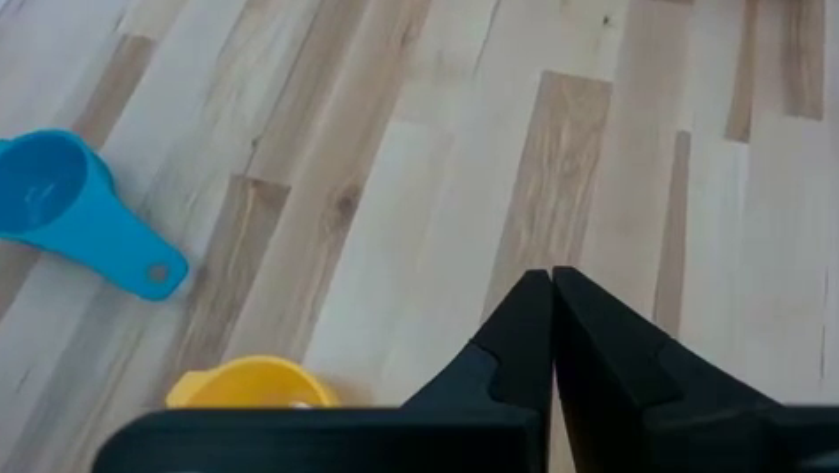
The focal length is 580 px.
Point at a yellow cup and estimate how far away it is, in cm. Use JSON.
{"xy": [255, 381], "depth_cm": 27.8}
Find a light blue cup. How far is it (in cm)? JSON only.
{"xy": [91, 224], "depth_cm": 30.6}
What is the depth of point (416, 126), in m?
0.363
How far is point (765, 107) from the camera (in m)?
0.359
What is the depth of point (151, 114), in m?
0.374
